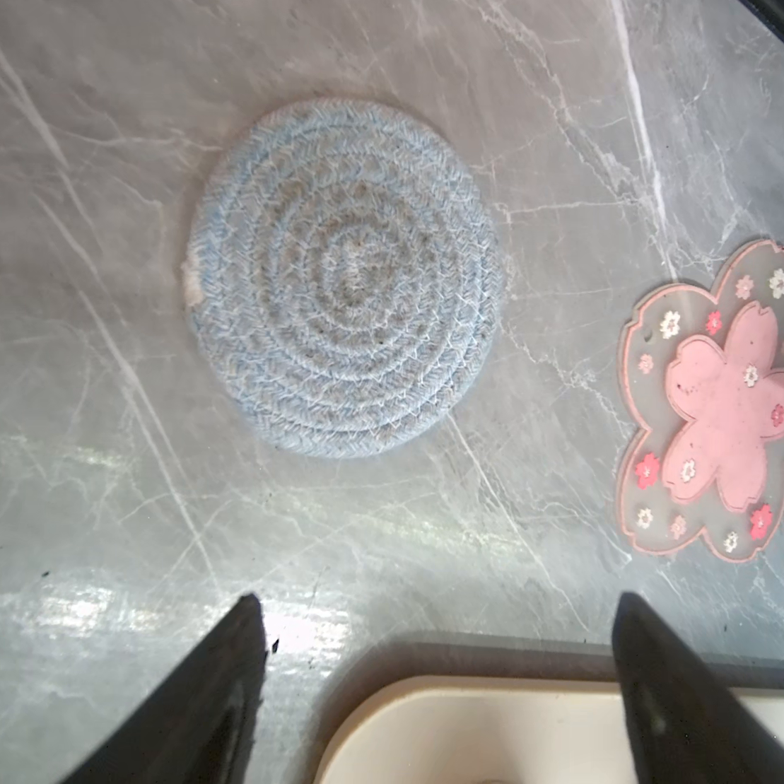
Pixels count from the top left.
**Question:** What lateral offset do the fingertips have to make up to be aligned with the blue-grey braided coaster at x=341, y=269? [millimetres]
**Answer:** From here, 30 millimetres left.

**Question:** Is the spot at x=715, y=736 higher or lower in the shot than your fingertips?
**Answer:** In the shot, the spot at x=715, y=736 appears lower than the fingertips.

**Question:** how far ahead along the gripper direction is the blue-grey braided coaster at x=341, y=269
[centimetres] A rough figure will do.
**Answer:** Around 9 centimetres forward.

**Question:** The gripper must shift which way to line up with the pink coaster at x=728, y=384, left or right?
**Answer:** Right, that's it.

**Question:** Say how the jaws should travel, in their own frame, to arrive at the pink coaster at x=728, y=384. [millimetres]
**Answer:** You'd move 146 millimetres right, 32 millimetres down and 141 millimetres forward.

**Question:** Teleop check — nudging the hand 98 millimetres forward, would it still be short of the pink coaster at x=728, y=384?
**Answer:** yes

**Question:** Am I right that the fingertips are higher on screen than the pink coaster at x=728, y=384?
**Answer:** No.

